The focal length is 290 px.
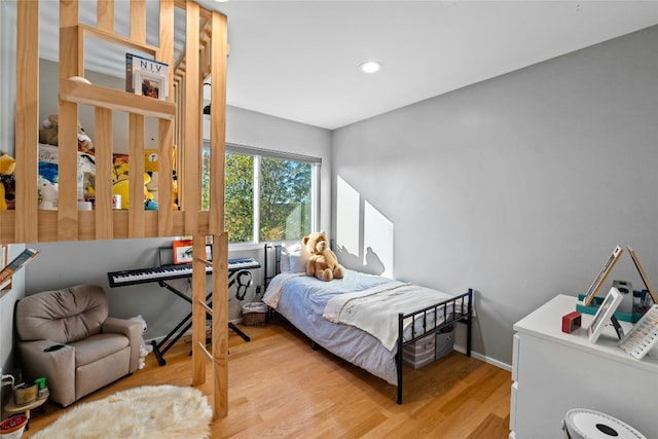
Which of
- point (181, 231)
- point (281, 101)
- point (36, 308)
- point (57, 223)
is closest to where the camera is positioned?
point (57, 223)

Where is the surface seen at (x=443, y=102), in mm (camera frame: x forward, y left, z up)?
(2963, -1161, 1187)

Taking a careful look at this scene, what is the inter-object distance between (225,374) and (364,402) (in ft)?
3.30

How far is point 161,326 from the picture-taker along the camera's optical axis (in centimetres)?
304

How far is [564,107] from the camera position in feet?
7.25

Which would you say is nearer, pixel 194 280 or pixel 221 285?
pixel 221 285

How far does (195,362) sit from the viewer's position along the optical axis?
7.55 feet

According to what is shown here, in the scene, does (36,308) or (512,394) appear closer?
(512,394)

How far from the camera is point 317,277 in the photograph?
11.1ft

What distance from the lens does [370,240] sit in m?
3.79

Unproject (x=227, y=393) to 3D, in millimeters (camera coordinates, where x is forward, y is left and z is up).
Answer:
(2016, 698, -1197)

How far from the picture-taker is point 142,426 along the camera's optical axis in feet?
5.85

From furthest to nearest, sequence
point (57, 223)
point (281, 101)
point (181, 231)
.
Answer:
point (281, 101) → point (181, 231) → point (57, 223)

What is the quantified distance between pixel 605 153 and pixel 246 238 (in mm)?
3445

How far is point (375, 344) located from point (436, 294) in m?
0.93

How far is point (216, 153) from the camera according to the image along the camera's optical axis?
1.85 m

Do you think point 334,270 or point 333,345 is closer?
point 333,345

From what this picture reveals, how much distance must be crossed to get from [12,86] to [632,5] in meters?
4.02

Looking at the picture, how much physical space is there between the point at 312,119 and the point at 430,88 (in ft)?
5.23

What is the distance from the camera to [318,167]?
4289 mm

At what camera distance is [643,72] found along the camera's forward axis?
6.23 feet

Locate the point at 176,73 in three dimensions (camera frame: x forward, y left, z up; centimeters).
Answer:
(238, 124, 119)

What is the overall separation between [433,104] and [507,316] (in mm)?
2152
